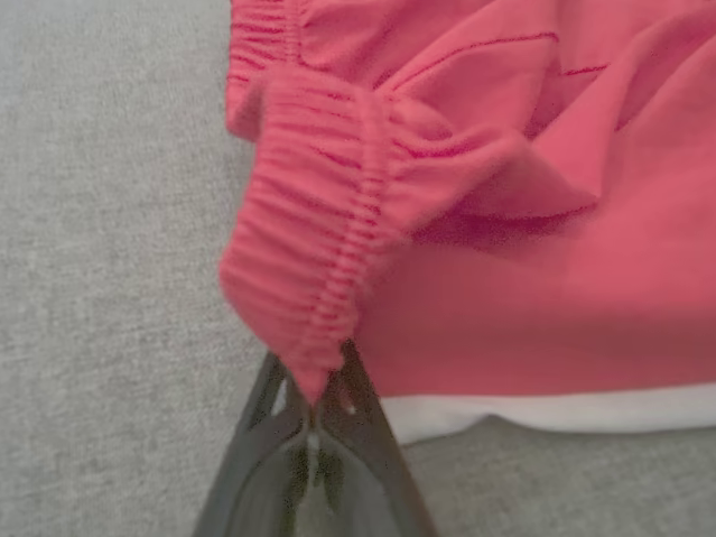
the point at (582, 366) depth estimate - 115 mm
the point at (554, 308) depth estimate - 111 mm
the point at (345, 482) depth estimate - 72 mm
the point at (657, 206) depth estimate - 131 mm
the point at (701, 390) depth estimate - 118 mm
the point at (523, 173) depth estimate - 107 mm
